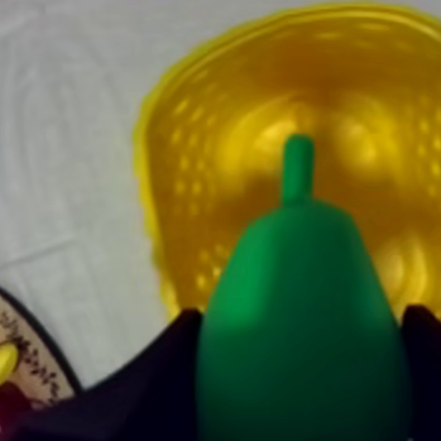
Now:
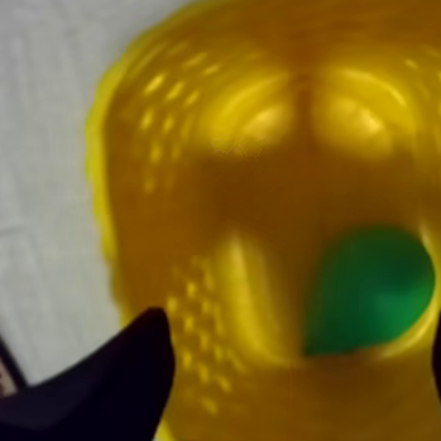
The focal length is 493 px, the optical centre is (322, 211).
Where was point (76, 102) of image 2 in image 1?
[117, 134]
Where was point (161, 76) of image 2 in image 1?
[186, 100]
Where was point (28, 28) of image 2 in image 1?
[72, 77]
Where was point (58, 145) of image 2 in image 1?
[104, 170]
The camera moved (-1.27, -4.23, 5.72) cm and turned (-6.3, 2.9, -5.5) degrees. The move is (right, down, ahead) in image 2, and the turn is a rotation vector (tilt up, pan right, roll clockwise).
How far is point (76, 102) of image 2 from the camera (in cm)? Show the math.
In image 1: (117, 134)
Lens distortion: too large to triangulate
Depth ~ 25.7 cm
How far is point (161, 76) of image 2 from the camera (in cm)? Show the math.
In image 1: (186, 100)
Lens distortion: too large to triangulate
Depth ~ 18.1 cm
